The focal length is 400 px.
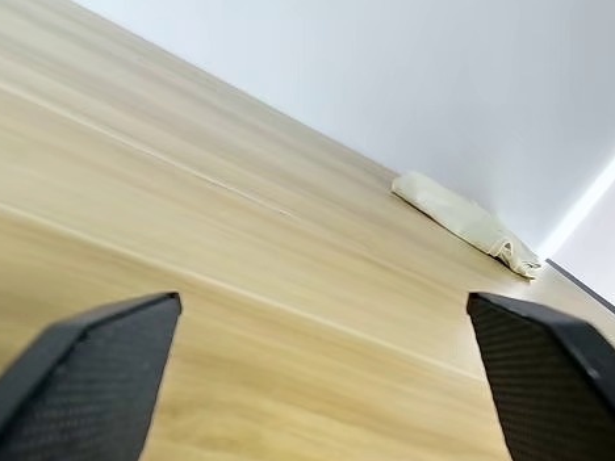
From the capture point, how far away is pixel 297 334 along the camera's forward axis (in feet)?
0.59

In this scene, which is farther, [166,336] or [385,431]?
[385,431]

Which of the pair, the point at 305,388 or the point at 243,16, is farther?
the point at 243,16

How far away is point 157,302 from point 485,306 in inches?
2.95

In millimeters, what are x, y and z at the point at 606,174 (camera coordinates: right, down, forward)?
(564, -104, 800)

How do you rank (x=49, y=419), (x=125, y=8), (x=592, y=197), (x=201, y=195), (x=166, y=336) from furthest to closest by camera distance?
(x=592, y=197), (x=125, y=8), (x=201, y=195), (x=166, y=336), (x=49, y=419)

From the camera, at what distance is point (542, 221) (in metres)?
0.83

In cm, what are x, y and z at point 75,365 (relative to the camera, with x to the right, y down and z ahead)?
(-3.5, 2.1, 5.7)

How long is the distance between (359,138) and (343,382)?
0.56m

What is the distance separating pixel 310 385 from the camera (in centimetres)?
15.4

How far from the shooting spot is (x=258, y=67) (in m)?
0.61

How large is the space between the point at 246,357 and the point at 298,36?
22.17 inches

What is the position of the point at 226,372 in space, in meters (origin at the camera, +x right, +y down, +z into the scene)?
(-0.029, 0.051, 0.138)

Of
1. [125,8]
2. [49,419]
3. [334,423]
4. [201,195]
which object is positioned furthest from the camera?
[125,8]

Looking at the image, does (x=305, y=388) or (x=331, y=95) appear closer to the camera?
(x=305, y=388)

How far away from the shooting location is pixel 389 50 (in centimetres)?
63.0

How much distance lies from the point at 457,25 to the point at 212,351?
65.0 cm

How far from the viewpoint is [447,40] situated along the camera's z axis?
63.9 cm

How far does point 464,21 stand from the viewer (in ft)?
2.08

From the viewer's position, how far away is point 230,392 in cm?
13.2

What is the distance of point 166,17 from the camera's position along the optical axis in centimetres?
57.5

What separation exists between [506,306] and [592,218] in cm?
89.5

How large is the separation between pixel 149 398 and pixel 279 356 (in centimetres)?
8.4
